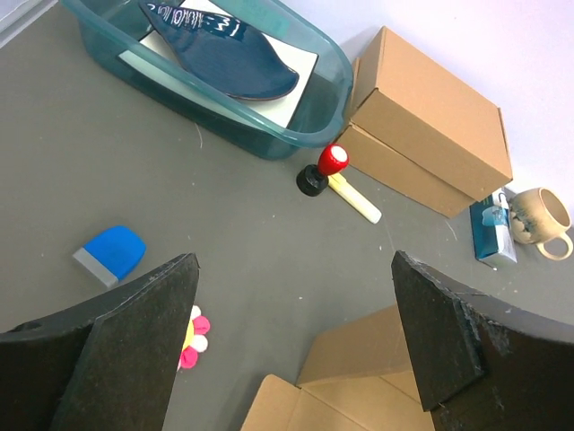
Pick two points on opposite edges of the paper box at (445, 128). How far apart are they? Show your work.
True span ≈ 28.4 cm
Opposite edges: (359, 69), (511, 175)
Apparent span = √((511 - 359)² + (175 - 69)²) = 185 px
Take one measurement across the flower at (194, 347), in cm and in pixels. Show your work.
True span ≈ 4.6 cm
Opposite edges: (189, 368), (202, 316)
Apparent span = √((202 - 189)² + (368 - 316)²) = 54 px
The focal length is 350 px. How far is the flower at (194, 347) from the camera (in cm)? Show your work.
Depth = focal length × true span / apparent span = 350 × 4.6 / 54 = 29.8 cm
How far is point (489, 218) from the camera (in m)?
0.619
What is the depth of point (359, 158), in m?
0.542
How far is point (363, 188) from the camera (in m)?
0.548
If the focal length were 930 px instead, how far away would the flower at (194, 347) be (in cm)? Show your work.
Depth = focal length × true span / apparent span = 930 × 4.6 / 54 = 79.2 cm
